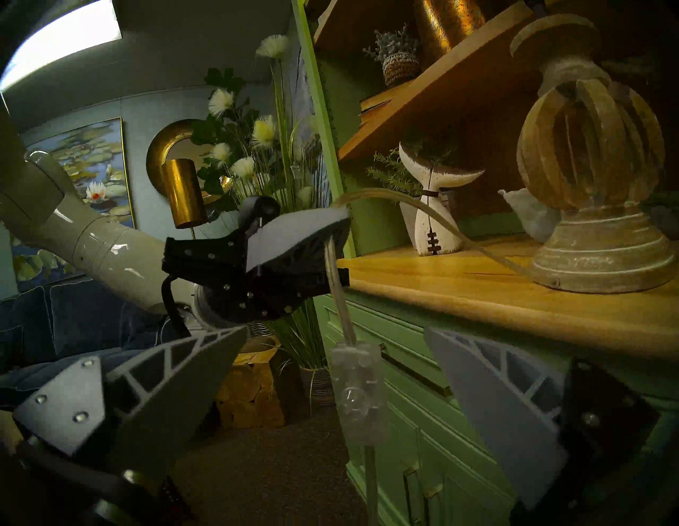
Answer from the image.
Give the 3D distance separating point <129, 223> and the switch block located at <362, 393>.
=> 2.450 m
Guess how far the switch block located at <362, 393> is from the lens.
=> 0.124 m
Which is nearest the camera out of point <307, 205> and point <102, 226>?
=> Point <102, 226>
How far back from the lens is point <447, 492>?
=> 0.327 m
Taking depth into account, what's the distance between point <157, 84> and point <191, 187>?
=> 1.231 m
Work out how far point <129, 223> is from the camera's viewpoint.
=> 1.881 m
Estimate depth: point <191, 187>.
=> 1.573 m
